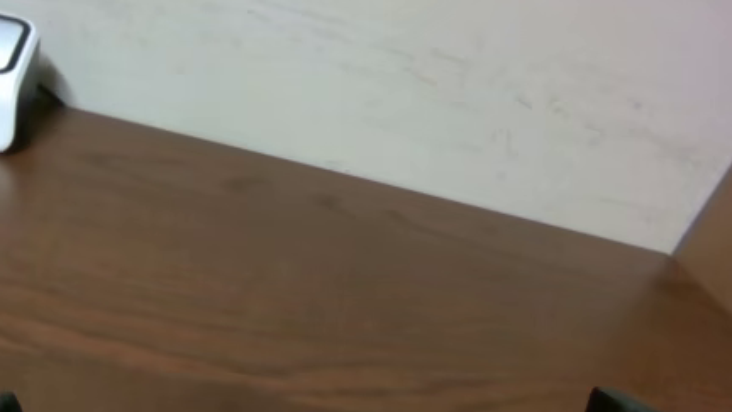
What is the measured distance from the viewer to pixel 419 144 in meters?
0.619

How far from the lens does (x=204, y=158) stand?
55.0cm

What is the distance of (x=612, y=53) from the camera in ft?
1.975

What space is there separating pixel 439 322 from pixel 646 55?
0.376 metres

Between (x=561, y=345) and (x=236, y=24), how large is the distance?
0.415 m

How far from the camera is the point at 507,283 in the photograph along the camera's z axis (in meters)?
0.525

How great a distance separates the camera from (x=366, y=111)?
59.4cm

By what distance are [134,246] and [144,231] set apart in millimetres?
23

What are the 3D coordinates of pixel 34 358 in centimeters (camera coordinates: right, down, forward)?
(-17.9, 8.2, 27.3)

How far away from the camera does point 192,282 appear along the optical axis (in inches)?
14.74

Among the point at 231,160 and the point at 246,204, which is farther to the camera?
the point at 231,160

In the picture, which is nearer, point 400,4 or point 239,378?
point 239,378

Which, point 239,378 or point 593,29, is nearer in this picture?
point 239,378

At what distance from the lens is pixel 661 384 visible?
1.524 feet

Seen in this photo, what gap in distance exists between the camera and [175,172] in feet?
1.659

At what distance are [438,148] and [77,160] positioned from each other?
0.371 metres

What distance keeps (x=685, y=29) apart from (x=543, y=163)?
182 millimetres

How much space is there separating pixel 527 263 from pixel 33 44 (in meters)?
0.508

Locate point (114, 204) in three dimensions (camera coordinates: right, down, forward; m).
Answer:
(-0.204, -0.002, 0.427)

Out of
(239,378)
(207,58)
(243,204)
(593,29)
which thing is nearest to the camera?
(239,378)

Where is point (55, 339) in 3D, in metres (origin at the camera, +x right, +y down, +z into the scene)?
(-0.176, 0.076, 0.288)

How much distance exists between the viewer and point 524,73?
599 millimetres

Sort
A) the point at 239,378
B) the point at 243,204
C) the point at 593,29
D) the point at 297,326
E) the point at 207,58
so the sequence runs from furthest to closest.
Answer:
the point at 593,29 > the point at 207,58 > the point at 243,204 > the point at 297,326 > the point at 239,378
